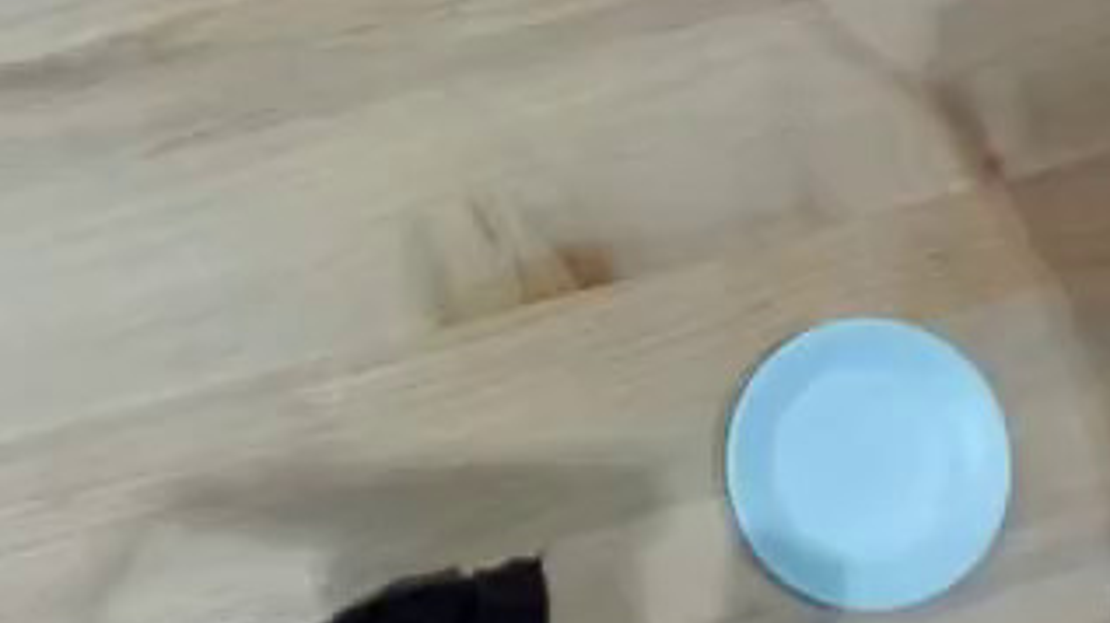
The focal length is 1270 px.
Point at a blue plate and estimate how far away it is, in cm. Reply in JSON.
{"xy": [863, 428], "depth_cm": 50.2}
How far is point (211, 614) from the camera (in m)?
0.476
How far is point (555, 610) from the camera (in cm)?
49.0
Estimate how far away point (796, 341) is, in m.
0.504
